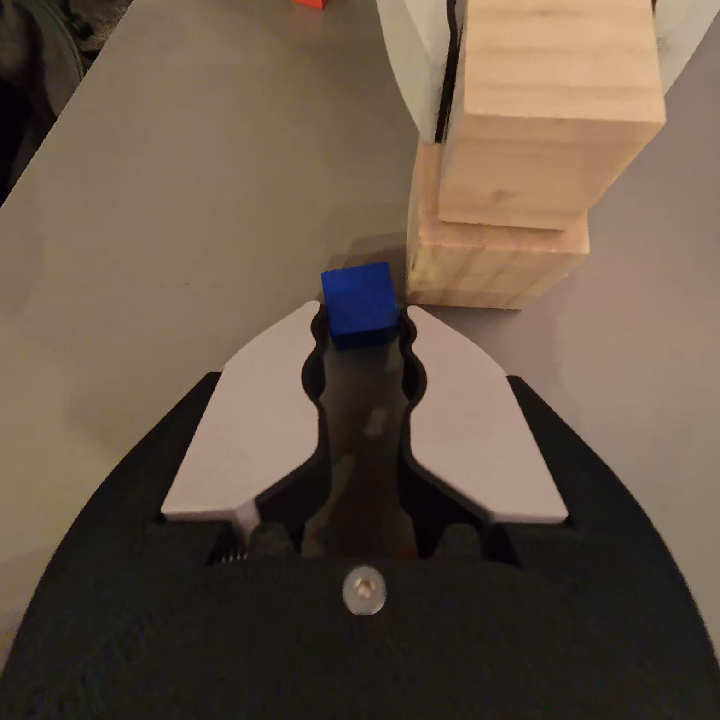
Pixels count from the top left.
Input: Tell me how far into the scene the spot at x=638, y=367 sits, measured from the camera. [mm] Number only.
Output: 147
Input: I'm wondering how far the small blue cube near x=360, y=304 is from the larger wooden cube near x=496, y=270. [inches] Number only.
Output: 1.8
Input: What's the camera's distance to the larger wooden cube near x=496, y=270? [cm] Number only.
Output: 11.9
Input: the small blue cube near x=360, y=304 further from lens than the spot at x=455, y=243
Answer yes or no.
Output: Yes
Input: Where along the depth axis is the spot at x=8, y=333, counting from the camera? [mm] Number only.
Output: 160
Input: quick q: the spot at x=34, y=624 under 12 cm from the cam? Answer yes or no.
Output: Yes
